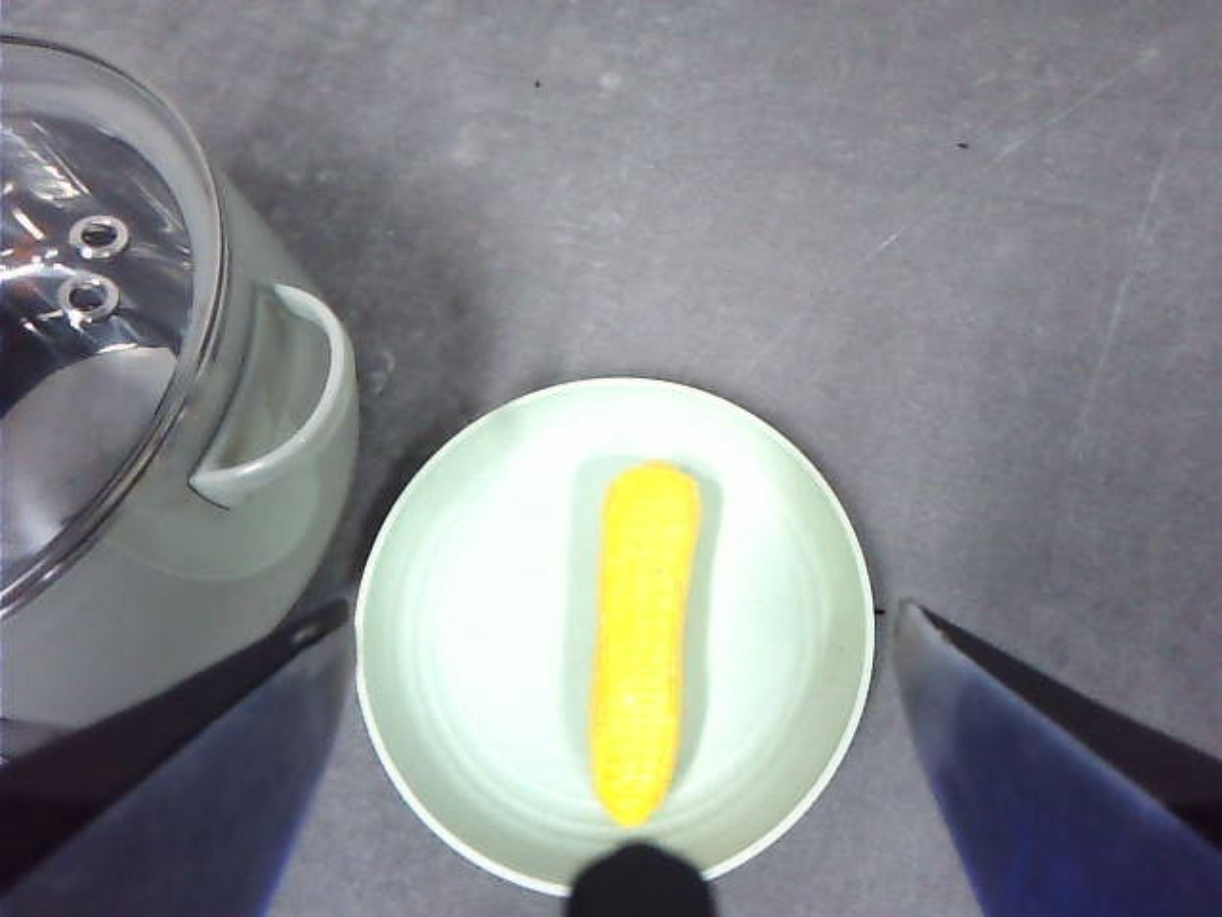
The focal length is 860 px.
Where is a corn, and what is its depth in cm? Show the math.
Position in the image: (652, 511)
Edges: (632, 824), (655, 462)
Apparent span = √((655 - 632)² + (824 - 462)²) = 363 px
Real span ≈ 13.4 cm
Depth = focal length · real span / apparent span = 860 · 13.4 / 363 = 31.7 cm
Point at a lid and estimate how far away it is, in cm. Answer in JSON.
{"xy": [111, 258], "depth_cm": 35.6}
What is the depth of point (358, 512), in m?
0.39
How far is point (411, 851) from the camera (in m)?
0.33
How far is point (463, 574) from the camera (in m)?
0.36
